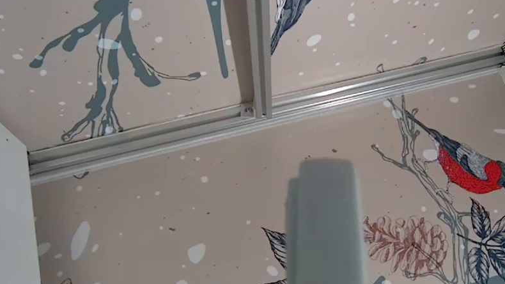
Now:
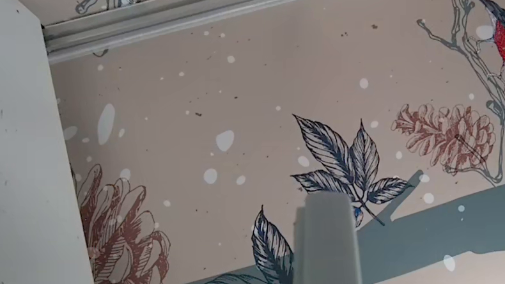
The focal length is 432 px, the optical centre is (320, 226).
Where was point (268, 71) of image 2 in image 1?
[239, 190]
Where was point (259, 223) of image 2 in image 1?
out of view
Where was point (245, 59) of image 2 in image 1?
[217, 179]
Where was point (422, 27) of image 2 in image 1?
[375, 151]
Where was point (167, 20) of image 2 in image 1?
[147, 146]
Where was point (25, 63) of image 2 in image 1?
[9, 184]
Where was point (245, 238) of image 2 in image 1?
out of view
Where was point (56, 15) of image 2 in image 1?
[42, 143]
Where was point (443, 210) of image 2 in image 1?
out of view
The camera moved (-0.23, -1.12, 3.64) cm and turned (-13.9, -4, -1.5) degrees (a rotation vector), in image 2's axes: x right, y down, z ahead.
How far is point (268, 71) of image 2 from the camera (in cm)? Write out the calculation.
Same point in image 1: (239, 190)
Lens distortion: small, but non-square pixels can throw off triangulation
Depth by eye ≈ 73.8 cm
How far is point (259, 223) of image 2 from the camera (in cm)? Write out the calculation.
Same point in image 1: out of view, so can't triangulate
Depth by eye ≈ 71.1 cm
